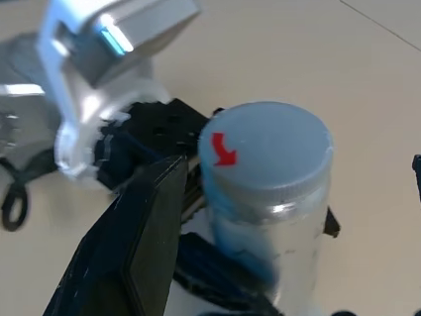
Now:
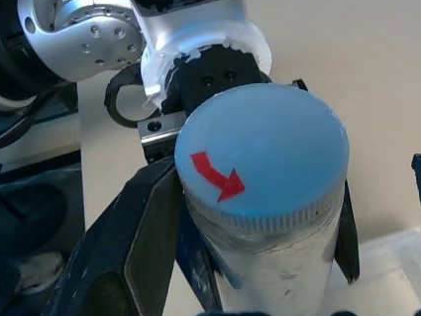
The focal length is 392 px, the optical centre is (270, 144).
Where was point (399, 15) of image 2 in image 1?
[277, 43]
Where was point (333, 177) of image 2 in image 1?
moved
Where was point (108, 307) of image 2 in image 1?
on the gripper
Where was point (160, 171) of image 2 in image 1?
on the gripper
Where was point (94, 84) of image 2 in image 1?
out of view
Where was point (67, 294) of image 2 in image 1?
on the gripper
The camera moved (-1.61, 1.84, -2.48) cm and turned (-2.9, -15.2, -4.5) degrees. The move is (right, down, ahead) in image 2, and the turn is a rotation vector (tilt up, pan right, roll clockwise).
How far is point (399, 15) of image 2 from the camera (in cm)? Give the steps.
Match in image 1: (277, 43)
Lens distortion: small
With the camera's turn undone = (277, 43) rotated by (2.9, 15.2, 4.5) degrees = (394, 22)
Disparity in y = 22 - 15 = 7 px, too small to triangulate
Estimated depth ≈ 55.5 cm
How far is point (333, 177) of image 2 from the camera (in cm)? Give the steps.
Match in image 1: it moved, so can't triangulate
Estimated depth ≈ 11.7 cm
